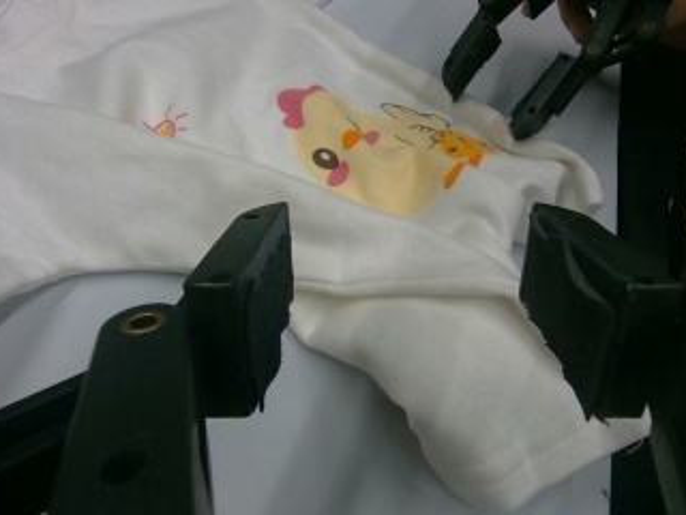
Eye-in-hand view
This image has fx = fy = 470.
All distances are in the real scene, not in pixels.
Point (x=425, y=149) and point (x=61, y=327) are 167 millimeters apart.
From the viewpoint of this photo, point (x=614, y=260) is 78 millimeters away.
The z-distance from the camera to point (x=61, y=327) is 158 millimeters.
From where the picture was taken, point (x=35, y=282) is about 160 millimeters away.
